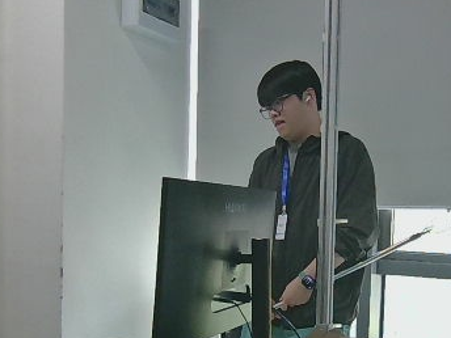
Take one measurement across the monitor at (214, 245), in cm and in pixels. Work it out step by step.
Real size ≈ 31.1 cm
Endpoints: (210, 335), (217, 184)
Apparent size = √((217 − 210)² + (335 − 184)²) = 151 px
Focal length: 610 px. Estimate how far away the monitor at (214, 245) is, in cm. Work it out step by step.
Depth = focal length × real size ÷ apparent size = 610 × 31.1 ÷ 151 = 125.6 cm
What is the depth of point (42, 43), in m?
2.284
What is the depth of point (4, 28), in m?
2.354
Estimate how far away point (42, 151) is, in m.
2.301
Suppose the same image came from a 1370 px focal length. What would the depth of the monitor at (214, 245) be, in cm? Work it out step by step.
Depth = focal length × real size ÷ apparent size = 1370 × 31.1 ÷ 151 = 282.2 cm
